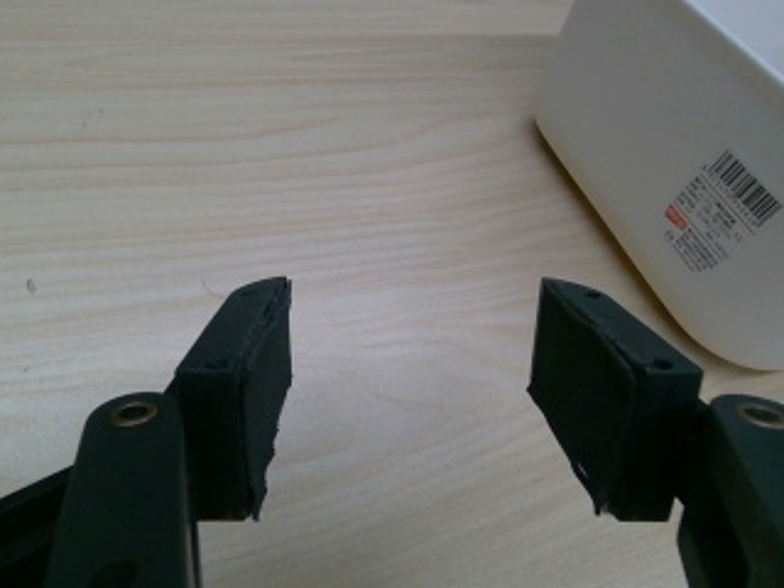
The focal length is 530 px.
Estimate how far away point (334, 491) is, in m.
0.145
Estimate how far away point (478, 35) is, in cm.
31.1
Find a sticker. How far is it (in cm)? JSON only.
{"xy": [726, 204], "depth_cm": 16.5}
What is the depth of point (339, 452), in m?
0.152
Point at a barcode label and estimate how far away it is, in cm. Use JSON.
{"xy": [728, 170], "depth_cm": 16.2}
